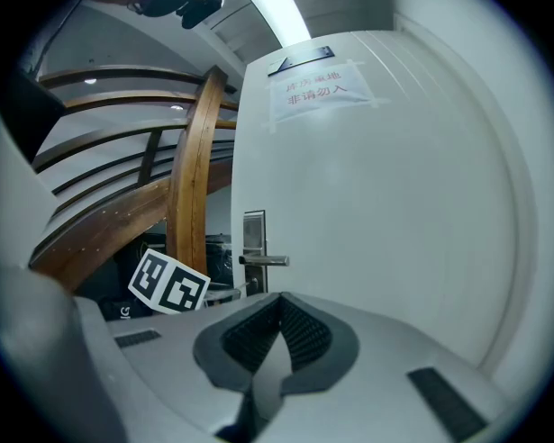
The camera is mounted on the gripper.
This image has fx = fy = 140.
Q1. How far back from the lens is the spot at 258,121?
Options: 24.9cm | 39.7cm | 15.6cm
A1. 39.7cm

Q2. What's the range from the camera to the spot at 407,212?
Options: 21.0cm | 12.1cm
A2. 21.0cm

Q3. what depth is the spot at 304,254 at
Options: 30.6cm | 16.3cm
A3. 30.6cm

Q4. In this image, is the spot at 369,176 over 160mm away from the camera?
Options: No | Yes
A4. Yes

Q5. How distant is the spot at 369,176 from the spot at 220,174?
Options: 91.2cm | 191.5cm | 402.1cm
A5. 91.2cm

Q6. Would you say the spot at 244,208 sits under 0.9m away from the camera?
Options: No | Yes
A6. Yes

